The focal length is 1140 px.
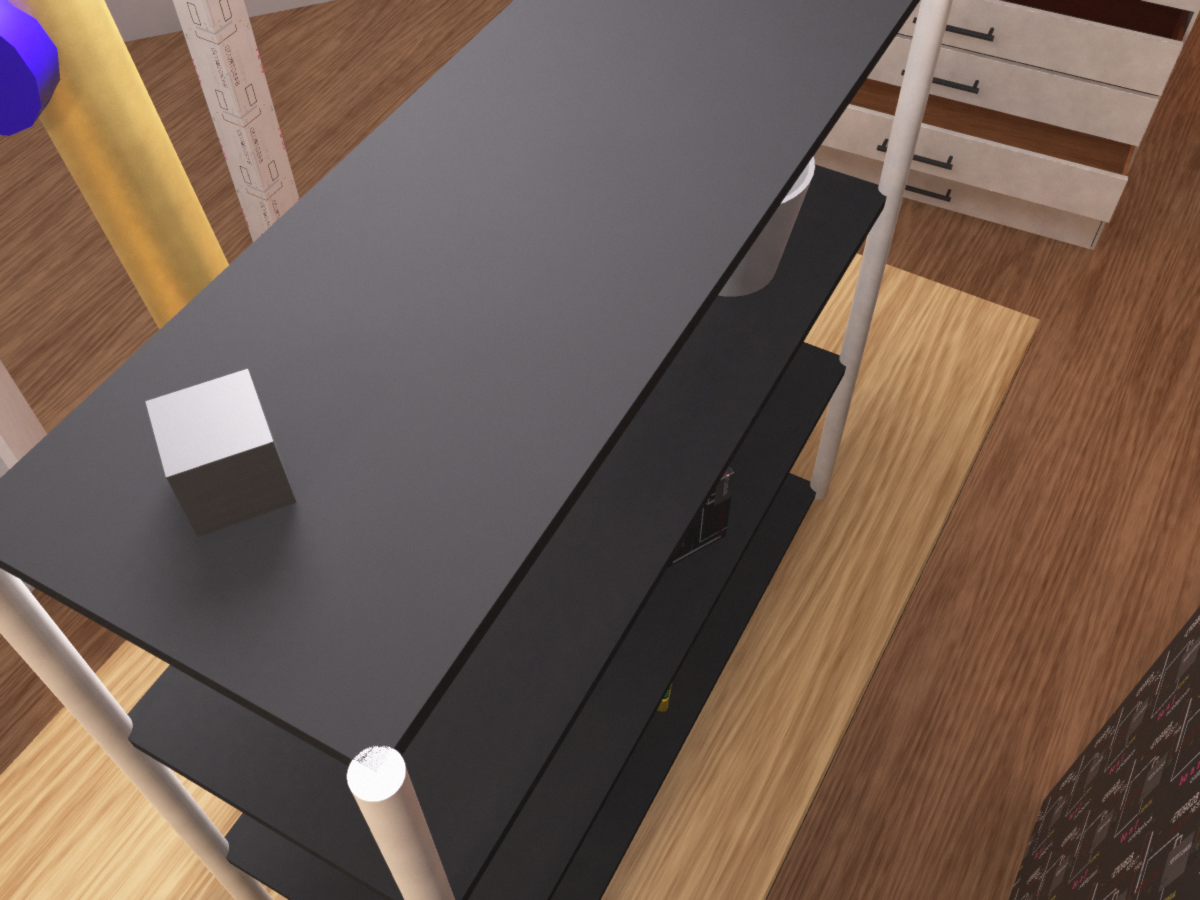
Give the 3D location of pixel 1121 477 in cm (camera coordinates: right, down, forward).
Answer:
(97.9, 5.2, 214.3)

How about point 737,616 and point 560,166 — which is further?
point 737,616

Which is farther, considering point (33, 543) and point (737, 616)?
point (737, 616)

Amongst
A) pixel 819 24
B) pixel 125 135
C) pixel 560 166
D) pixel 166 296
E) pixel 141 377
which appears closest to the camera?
pixel 141 377

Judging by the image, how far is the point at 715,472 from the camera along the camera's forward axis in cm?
59.3

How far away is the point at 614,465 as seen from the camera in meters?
0.596

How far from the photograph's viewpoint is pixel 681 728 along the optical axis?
0.849m

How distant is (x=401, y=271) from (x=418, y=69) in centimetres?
270.2

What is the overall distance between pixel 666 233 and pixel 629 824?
0.489 m

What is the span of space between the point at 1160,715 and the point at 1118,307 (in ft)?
4.585

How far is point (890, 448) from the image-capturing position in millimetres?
1019

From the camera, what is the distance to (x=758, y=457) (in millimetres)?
801

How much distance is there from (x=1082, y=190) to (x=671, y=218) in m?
1.987

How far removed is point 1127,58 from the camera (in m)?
2.069

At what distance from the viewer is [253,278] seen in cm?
45.3

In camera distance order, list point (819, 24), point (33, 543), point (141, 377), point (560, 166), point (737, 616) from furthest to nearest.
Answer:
point (737, 616) > point (819, 24) > point (560, 166) > point (141, 377) > point (33, 543)

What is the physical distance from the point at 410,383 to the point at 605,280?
0.293 feet

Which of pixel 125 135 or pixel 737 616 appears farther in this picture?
pixel 737 616

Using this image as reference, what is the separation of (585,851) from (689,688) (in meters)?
0.146

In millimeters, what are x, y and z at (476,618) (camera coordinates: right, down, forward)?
(-39, 53, 359)

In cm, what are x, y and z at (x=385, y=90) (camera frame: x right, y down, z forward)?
(-54.7, -91.7, 291.2)

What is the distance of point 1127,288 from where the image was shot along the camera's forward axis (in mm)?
2448

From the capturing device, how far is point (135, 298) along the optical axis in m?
2.462
